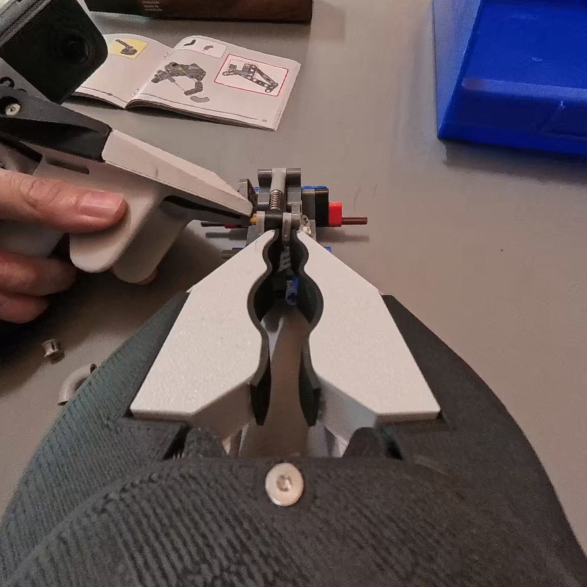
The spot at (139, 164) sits 12 centimeters from the camera.
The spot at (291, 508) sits 5 centimeters from the camera.
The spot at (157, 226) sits 16 centimeters from the camera.
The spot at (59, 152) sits 12 centimeters from the camera.
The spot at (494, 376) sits 17 centimeters from the camera.
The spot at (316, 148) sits 24 centimeters from the camera.
